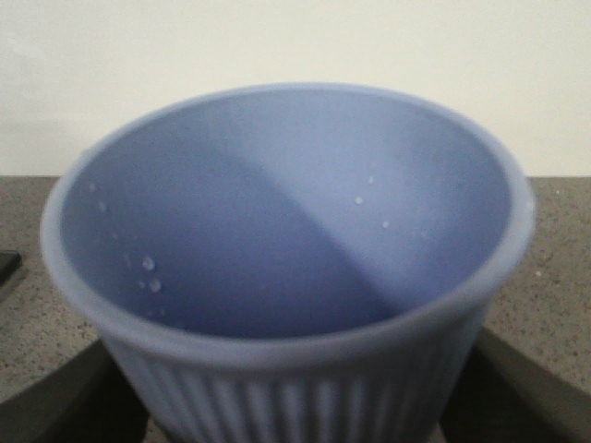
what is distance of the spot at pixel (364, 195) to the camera ~13.3 cm
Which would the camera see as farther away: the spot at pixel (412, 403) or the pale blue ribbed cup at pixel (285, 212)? the pale blue ribbed cup at pixel (285, 212)
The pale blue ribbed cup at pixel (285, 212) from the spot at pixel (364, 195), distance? ~2.4 cm
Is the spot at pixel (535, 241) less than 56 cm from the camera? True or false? true
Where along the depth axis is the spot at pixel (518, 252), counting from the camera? ~6.6 cm
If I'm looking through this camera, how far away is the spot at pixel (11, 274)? ~28.1 cm
